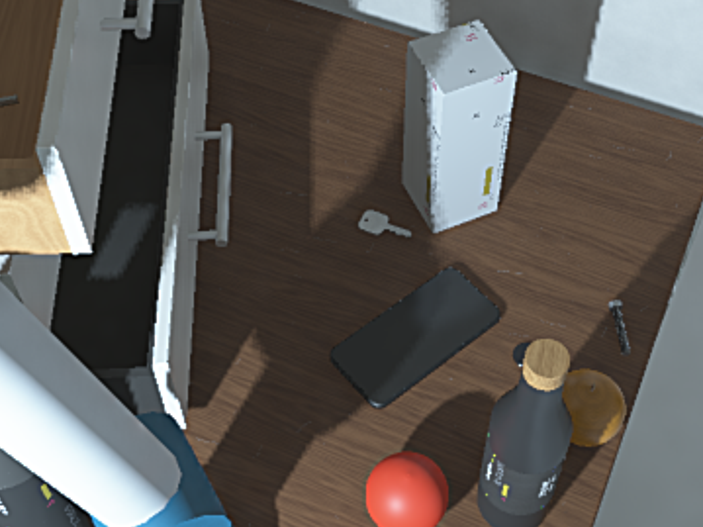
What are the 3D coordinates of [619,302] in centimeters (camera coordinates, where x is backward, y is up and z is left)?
(-103.2, -3.6, -24.9)

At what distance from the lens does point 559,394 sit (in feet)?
2.516

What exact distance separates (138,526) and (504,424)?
0.263 metres

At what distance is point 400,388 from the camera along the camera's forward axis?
988 mm

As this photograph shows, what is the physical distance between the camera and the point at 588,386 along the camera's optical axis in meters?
0.929

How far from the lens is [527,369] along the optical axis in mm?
747

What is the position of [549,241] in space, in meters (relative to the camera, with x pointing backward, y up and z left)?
(-1.087, 0.021, -0.194)

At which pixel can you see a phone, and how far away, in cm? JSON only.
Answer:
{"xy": [414, 337], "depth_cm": 101.8}

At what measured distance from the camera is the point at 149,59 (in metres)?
1.200

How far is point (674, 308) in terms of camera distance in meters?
2.070

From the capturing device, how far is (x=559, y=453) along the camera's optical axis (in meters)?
0.810

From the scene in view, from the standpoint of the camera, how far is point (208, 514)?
2.434 ft
